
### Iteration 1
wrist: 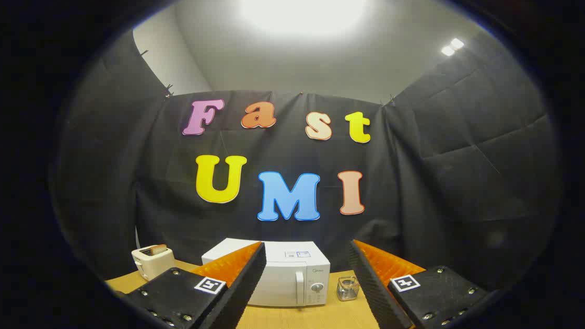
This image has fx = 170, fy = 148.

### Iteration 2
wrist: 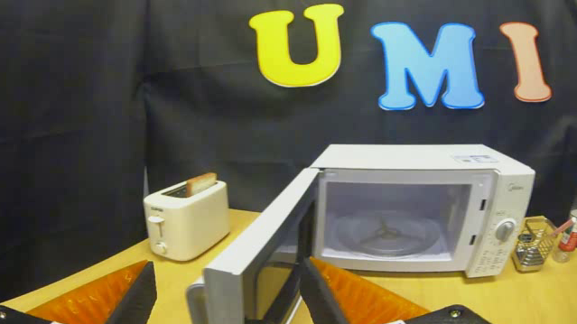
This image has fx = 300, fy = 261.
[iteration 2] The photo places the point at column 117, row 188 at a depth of 88.2cm.
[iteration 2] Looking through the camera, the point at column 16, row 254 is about 53.6cm away.
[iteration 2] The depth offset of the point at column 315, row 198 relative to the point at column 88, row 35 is -23.9cm.
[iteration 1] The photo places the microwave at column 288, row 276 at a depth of 39.3cm.
